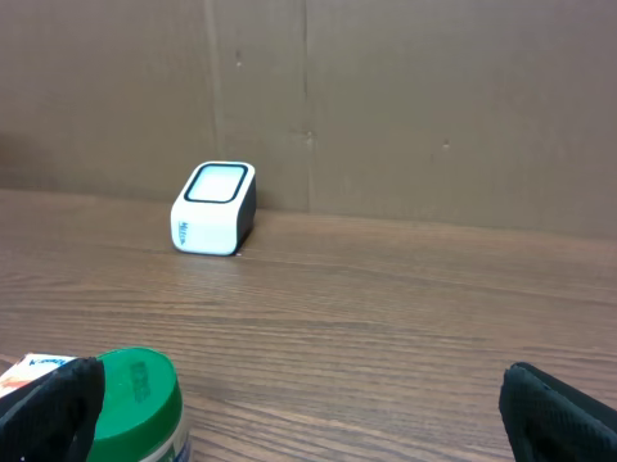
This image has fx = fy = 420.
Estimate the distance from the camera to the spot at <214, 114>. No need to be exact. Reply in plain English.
Estimated at 63 centimetres.
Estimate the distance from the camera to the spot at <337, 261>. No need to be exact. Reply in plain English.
Estimated at 52 centimetres.
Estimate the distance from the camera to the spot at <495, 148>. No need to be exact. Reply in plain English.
Estimated at 55 centimetres.
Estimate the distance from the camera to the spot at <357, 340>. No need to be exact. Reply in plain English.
Estimated at 38 centimetres.
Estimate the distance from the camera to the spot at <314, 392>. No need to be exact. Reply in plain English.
Estimated at 33 centimetres.
